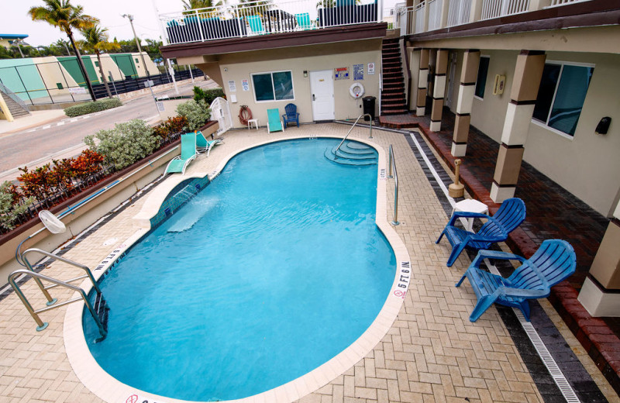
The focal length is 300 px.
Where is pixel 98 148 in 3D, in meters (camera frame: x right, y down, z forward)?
(-6.38, -1.60, 8.98)

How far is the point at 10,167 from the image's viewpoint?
40.6ft

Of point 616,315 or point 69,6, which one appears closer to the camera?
point 616,315

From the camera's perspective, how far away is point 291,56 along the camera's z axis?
13984 millimetres

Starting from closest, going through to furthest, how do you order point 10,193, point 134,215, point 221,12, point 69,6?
point 10,193 → point 134,215 → point 221,12 → point 69,6

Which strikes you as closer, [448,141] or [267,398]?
[267,398]

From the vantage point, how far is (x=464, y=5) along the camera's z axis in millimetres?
7641

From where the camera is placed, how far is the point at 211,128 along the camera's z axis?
46.7 feet

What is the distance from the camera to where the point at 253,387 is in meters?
4.10

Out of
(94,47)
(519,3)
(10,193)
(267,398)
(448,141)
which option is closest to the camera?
(267,398)

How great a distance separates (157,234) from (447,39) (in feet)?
32.4

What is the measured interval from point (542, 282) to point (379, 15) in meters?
11.5

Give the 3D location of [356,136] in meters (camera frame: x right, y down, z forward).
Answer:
(1.97, -2.80, 12.77)

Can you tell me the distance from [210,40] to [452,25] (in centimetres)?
941

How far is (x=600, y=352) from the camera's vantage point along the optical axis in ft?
11.4

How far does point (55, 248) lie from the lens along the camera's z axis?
7.02m

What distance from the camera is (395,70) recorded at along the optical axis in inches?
609

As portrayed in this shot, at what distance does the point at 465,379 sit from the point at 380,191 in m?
5.24

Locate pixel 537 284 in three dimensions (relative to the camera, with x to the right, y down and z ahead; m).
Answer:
(3.06, 1.11, 4.01)

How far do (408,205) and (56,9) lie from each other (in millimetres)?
29652

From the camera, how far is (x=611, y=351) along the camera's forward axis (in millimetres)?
3451

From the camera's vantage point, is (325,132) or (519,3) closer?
(519,3)

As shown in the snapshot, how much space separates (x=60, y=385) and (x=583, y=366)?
21.9ft
